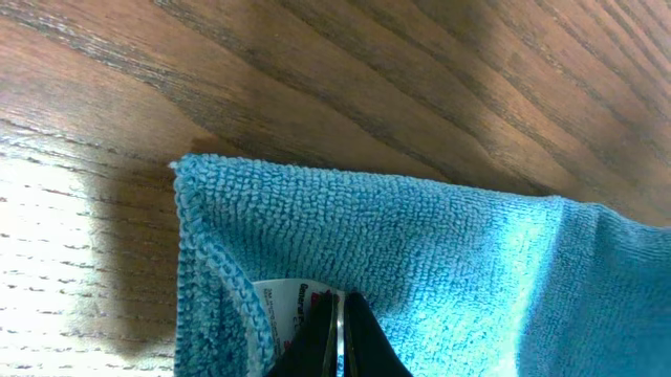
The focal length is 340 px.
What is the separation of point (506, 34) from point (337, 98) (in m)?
0.06

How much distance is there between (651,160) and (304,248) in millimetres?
171

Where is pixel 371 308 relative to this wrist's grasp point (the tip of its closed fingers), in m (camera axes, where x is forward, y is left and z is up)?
(0.003, -0.011, -0.001)

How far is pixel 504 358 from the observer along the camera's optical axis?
12.5 centimetres

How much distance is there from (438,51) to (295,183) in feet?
0.19

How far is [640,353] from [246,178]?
179 mm

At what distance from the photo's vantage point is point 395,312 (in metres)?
0.10

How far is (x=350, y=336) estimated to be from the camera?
6.9cm

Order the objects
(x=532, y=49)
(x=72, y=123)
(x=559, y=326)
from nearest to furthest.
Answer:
(x=72, y=123) < (x=532, y=49) < (x=559, y=326)

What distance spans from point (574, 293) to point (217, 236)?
133 millimetres

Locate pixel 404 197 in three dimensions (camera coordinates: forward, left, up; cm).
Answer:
(9.3, -1.8, -0.2)

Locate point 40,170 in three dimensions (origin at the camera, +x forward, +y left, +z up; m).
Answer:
(0.068, 0.060, 0.004)

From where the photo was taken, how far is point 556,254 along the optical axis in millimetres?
121

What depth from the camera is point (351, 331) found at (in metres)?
0.07

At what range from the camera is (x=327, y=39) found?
0.277ft

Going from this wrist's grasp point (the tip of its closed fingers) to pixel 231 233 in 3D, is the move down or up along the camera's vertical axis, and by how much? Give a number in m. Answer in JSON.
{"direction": "up", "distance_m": 0.023}

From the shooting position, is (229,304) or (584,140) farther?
(584,140)

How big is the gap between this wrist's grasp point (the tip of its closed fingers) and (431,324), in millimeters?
34

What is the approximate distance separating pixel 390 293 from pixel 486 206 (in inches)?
1.56

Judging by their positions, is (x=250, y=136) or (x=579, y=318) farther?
(x=579, y=318)

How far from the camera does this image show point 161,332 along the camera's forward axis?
0.09 m

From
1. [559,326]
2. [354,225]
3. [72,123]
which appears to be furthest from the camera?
[559,326]

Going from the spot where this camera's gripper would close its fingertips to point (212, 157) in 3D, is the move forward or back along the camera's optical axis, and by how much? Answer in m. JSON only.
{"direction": "back", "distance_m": 0.018}

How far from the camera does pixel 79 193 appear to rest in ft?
0.24

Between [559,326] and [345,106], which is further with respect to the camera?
[559,326]

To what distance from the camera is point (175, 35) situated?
72 mm

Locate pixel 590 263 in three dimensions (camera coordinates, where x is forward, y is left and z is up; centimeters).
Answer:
(12.9, -9.7, -2.8)
